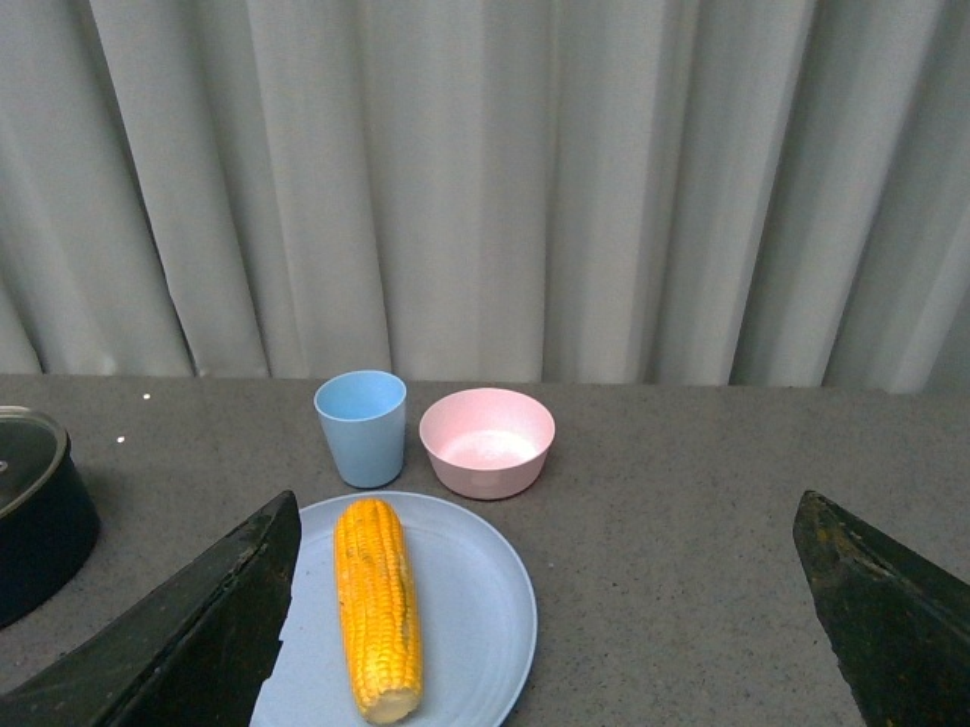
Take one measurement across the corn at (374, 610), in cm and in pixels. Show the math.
Physical size ≈ 4.8 cm
Endpoints: (340, 615), (417, 605)
Size in the image = √((417 - 340)² + (615 - 605)²) = 78 px
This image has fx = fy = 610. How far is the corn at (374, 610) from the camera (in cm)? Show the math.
Distance = focal length · physical size / size in the image = 610 · 4.8 / 78 = 37.5 cm
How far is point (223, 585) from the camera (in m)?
0.07
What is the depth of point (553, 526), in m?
0.49
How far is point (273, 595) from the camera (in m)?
0.09
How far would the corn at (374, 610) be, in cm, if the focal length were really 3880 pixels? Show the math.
Distance = focal length · physical size / size in the image = 3880 · 4.8 / 78 = 238.8 cm
